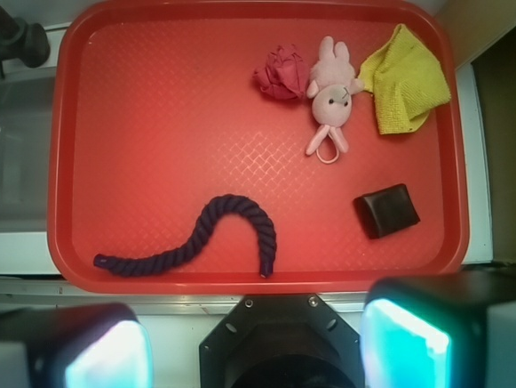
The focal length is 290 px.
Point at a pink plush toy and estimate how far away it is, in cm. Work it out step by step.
Location: (335, 84)
Edge pixels: (307, 94), (351, 105)
Apparent size = sqrt((351 - 307)**2 + (105 - 94)**2) = 45 px
True size ~ 4.3 cm
Depth = focal length * true size / apparent size = 290 * 4.3 / 45 = 27.7 cm
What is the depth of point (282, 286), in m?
0.269
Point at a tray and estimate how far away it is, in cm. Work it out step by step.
Location: (164, 124)
Edge pixels: (51, 147), (462, 147)
Apparent size = 462 - 51 = 411 px
True size ~ 40.9 cm
Depth = focal length * true size / apparent size = 290 * 40.9 / 411 = 28.9 cm
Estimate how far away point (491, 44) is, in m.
0.245
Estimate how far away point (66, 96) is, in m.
0.281
